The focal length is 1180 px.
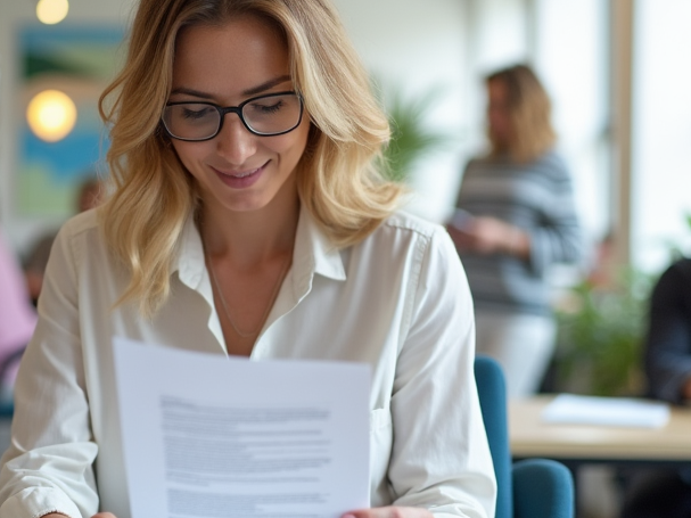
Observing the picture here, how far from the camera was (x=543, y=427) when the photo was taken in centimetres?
273

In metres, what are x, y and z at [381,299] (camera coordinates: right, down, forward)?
(0.05, 0.06, 1.61)

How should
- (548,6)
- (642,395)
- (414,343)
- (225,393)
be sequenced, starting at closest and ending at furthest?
(225,393), (414,343), (642,395), (548,6)

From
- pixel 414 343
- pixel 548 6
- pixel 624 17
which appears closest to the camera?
pixel 414 343

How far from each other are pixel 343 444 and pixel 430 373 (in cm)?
45

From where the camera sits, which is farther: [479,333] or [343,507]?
[479,333]

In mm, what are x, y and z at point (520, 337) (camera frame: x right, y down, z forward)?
(617, 278, 4203)

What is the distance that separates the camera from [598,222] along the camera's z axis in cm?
858

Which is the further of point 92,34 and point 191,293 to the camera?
point 92,34

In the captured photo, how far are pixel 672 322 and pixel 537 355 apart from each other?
104 cm

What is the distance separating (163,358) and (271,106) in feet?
1.78

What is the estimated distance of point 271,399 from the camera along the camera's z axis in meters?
1.11

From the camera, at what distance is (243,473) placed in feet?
3.71

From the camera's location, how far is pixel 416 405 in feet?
5.11

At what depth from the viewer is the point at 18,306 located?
5.19m

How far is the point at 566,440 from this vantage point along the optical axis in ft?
8.38

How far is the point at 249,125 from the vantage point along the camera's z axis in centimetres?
154

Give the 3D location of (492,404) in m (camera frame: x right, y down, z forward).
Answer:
(0.24, 0.24, 1.92)

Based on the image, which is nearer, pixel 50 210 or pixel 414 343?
pixel 414 343

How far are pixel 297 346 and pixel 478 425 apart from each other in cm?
26

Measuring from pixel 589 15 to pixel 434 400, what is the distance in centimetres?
719

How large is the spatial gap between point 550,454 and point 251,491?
1.51 m

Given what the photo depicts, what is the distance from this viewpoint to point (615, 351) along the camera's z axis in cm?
453
